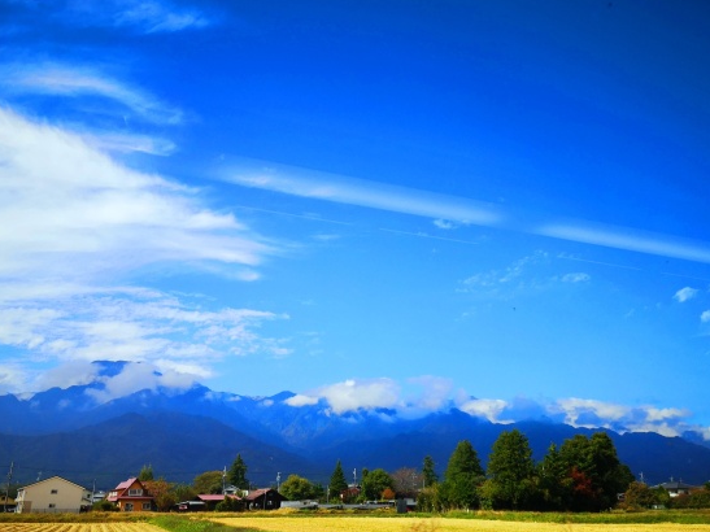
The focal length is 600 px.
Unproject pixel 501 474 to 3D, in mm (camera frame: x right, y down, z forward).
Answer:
(19341, 27606, 78040)

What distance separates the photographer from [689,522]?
55368 mm

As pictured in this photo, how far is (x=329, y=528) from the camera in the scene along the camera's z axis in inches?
1810

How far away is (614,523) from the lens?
5444 cm

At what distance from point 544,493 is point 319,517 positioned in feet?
95.9

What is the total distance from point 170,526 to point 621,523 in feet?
138

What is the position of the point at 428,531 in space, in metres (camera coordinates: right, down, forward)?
(0.67, 2.42, 5.37)

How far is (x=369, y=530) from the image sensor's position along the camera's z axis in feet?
142

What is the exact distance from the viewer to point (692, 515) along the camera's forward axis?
200 feet

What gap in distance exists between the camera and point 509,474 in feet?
254

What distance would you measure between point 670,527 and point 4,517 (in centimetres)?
6968

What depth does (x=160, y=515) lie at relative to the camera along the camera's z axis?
76.8 metres

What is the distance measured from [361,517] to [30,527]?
36.2 m

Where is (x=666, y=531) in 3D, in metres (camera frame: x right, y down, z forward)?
(21.64, 18.51, 40.74)

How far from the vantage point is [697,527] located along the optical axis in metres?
46.6

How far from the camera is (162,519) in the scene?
65666 mm
